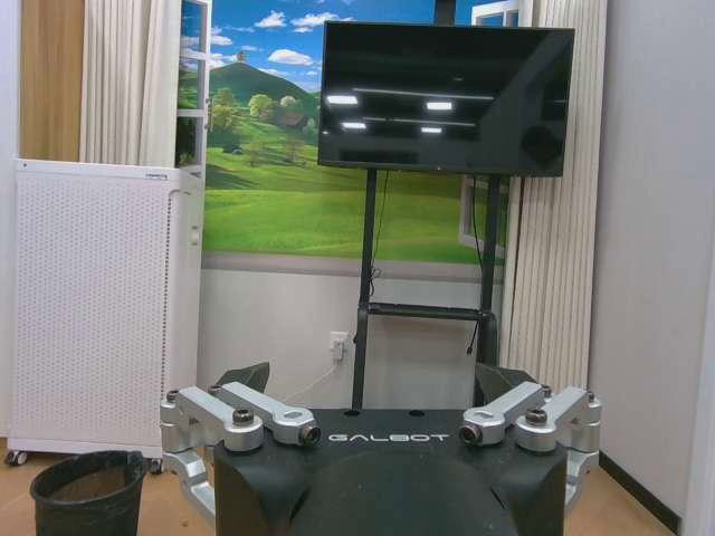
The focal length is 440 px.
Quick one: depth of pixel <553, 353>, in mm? 1850
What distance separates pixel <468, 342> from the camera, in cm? 200.9
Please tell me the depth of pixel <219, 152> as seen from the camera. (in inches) 77.1
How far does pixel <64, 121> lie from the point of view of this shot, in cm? 170.4
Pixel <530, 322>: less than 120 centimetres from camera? no
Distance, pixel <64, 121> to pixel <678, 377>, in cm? 239.5
